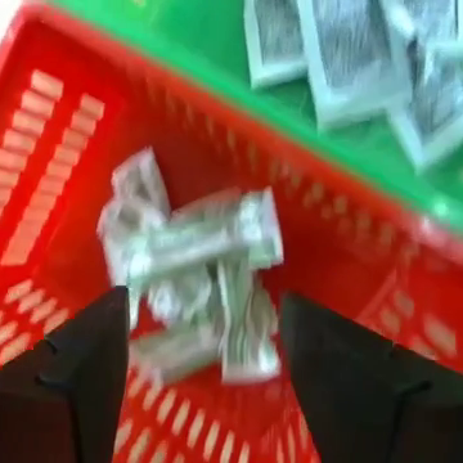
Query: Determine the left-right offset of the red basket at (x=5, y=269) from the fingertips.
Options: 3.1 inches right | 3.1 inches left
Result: 3.1 inches left
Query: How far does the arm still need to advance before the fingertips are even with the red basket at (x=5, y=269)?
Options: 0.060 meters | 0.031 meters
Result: 0.060 meters
